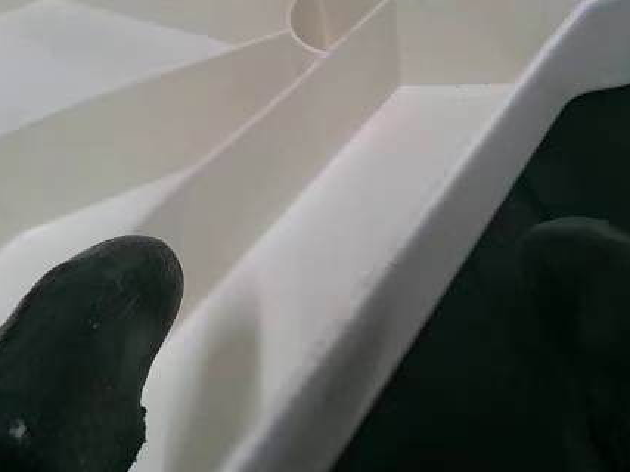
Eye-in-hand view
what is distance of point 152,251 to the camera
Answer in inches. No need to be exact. Point 152,251 sits about 4 in away.
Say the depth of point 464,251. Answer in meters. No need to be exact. Around 0.14 m.
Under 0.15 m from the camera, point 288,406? Yes
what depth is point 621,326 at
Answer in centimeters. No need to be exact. Approximately 8 cm.
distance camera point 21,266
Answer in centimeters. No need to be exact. 18 cm, roughly.
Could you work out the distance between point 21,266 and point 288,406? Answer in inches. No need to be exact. 4 in or so.
